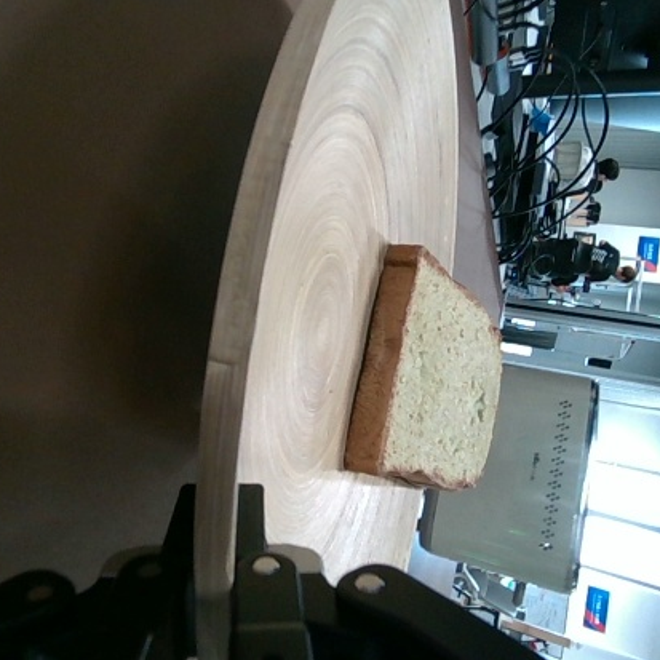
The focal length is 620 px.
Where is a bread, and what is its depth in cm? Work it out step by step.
Location: (427, 369)
Edge pixels: (408, 485), (452, 280)
Apparent size = √((452 − 408)² + (485 − 280)²) = 210 px
Actual size ≈ 10.6 cm
Distance from the camera = focal length × actual size ÷ apparent size = 620 × 10.6 ÷ 210 = 31.3 cm
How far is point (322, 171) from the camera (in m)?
0.22
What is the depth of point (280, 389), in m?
0.20
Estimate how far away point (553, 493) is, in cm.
68.3
